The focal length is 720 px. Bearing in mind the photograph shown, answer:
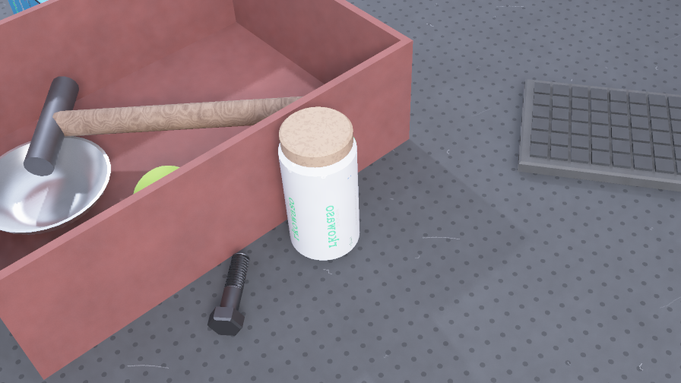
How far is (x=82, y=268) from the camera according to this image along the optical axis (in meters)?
0.525

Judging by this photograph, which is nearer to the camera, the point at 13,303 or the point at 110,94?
the point at 13,303

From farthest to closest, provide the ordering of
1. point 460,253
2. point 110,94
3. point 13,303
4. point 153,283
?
point 110,94 → point 460,253 → point 153,283 → point 13,303

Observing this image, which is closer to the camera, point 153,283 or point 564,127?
point 153,283

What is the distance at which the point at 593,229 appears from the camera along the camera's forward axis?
25.27 inches

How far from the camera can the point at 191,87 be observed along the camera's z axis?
79.8 centimetres

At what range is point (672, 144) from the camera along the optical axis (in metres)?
0.692

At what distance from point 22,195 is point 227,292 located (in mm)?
249

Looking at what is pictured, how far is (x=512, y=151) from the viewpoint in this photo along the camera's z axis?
71.4cm

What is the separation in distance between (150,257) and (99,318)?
6.3cm

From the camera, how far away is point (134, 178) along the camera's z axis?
705mm

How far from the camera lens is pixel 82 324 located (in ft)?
1.829

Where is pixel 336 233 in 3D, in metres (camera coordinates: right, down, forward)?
(-0.003, 0.035, 0.601)

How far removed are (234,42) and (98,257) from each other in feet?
1.308

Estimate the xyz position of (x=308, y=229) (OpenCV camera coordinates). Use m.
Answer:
(-0.026, 0.031, 0.595)

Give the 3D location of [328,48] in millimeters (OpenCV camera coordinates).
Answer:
(-12, -149, 747)

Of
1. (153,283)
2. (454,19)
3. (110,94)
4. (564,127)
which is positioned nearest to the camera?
(153,283)

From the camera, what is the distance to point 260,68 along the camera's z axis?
2.683ft

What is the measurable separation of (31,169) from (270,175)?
234 mm

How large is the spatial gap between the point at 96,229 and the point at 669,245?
1.555ft

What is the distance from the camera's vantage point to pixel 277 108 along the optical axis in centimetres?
68.0

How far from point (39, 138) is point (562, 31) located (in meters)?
0.586
